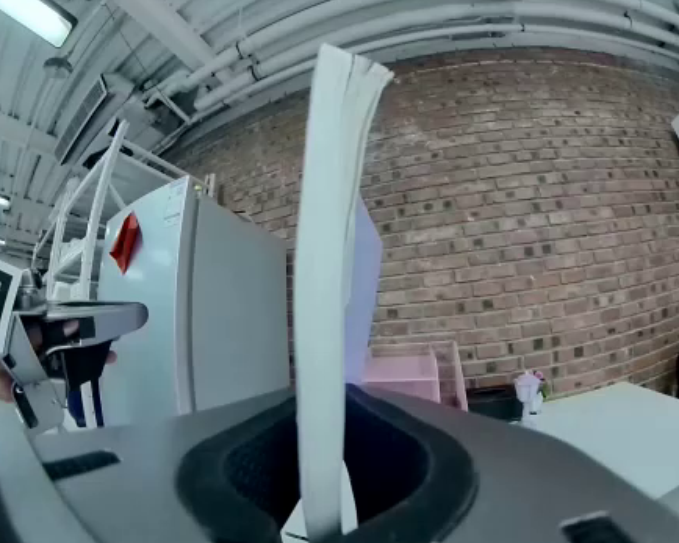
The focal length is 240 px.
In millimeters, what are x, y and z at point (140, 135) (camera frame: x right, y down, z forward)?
(-1548, -1058, 1341)

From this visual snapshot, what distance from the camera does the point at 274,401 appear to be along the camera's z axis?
0.08 meters

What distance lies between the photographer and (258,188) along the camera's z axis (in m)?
1.21

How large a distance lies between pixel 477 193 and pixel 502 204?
11.1 cm

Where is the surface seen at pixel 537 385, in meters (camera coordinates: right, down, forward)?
(0.566, 0.328, 0.524)

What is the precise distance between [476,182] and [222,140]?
1.58 metres

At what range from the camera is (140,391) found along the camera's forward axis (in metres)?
0.47

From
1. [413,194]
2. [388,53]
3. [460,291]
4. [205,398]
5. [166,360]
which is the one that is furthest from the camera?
[388,53]

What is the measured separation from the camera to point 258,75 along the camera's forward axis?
3.535 ft

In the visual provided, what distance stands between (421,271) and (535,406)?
2.129 ft

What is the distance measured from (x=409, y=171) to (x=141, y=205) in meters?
1.01

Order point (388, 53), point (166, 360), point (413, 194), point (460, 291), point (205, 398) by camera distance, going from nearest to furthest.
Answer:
point (166, 360)
point (205, 398)
point (460, 291)
point (413, 194)
point (388, 53)

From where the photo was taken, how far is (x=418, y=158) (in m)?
0.96

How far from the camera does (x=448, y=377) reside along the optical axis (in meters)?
0.80

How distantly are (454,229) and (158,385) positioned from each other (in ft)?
3.54

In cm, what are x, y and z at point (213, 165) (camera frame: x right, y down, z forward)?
(-84.5, -71.5, 138.9)

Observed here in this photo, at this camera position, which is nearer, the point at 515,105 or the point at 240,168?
the point at 515,105

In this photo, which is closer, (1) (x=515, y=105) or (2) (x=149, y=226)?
(2) (x=149, y=226)

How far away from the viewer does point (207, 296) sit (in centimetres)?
57.0

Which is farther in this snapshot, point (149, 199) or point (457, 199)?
point (457, 199)

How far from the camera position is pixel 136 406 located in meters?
0.47

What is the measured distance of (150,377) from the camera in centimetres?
45.8

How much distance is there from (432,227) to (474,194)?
0.23 m
